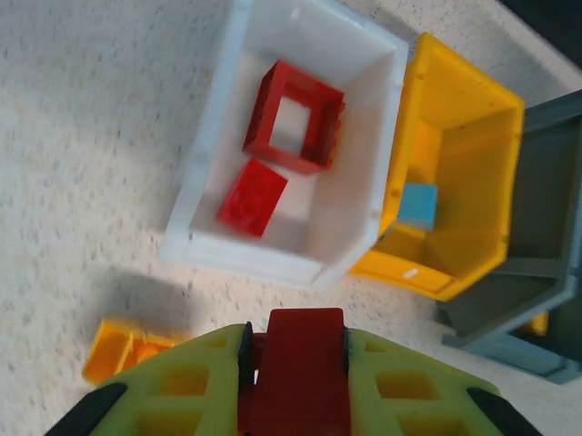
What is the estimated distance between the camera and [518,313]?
26.2 cm

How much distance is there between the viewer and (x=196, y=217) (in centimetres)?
25.1

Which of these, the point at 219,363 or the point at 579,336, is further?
the point at 579,336

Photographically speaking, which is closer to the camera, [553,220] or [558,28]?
[553,220]

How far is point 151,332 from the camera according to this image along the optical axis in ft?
0.768

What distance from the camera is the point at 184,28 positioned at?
0.840 ft

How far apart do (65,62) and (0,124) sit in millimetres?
54

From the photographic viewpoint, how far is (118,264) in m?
0.228

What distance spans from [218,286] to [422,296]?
0.198 meters

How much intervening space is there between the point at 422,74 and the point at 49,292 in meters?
0.282

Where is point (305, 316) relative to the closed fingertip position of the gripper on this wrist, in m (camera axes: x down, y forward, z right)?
(-0.010, -0.008, 0.002)

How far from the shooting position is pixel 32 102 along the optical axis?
0.700 feet

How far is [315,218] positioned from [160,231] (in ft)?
0.379

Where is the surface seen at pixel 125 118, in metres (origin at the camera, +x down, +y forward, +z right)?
(-0.066, 0.235, -0.111)

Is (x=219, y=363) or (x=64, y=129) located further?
(x=64, y=129)

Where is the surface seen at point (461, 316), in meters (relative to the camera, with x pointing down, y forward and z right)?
(0.086, 0.304, 0.148)

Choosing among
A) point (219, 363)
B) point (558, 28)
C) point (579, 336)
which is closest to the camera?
point (219, 363)

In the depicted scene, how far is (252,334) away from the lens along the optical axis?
0.082 m

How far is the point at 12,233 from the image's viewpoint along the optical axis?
205 millimetres

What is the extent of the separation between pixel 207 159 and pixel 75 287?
0.123 meters

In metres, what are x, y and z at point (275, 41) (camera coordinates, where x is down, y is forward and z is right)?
(-0.125, 0.250, -0.011)

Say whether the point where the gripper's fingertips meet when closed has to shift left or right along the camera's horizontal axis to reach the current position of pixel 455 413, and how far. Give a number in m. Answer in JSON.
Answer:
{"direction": "right", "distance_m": 0.024}

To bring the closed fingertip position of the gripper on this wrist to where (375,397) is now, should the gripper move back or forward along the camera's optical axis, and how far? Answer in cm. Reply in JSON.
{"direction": "back", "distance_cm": 3.5}

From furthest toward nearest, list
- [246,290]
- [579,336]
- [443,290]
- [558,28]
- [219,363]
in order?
1. [558,28]
2. [579,336]
3. [443,290]
4. [246,290]
5. [219,363]

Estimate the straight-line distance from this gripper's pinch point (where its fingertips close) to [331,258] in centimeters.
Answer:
15.1

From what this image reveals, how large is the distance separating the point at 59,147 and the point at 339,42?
0.193m

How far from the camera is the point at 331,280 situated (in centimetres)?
24.6
